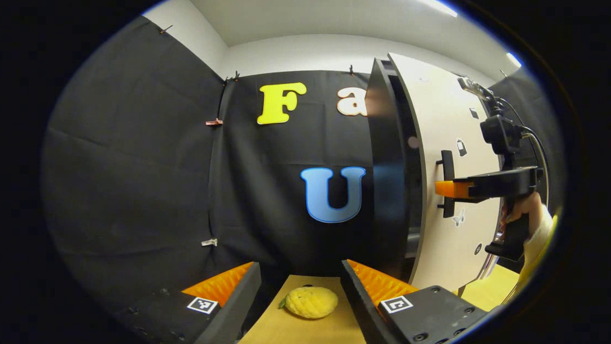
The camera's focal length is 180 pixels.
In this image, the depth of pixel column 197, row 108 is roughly 72 centimeters.
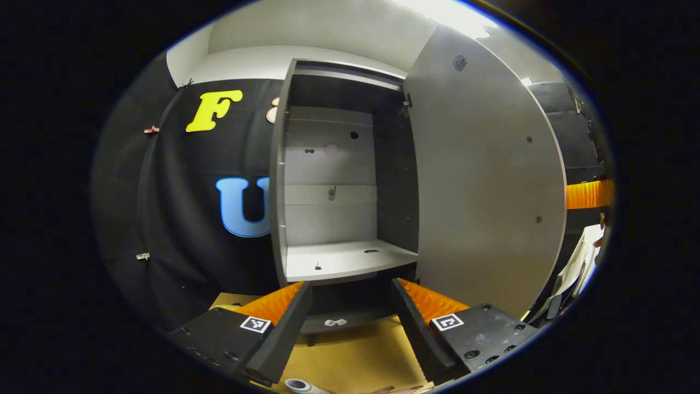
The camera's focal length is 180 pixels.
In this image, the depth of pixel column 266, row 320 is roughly 7 centimeters.
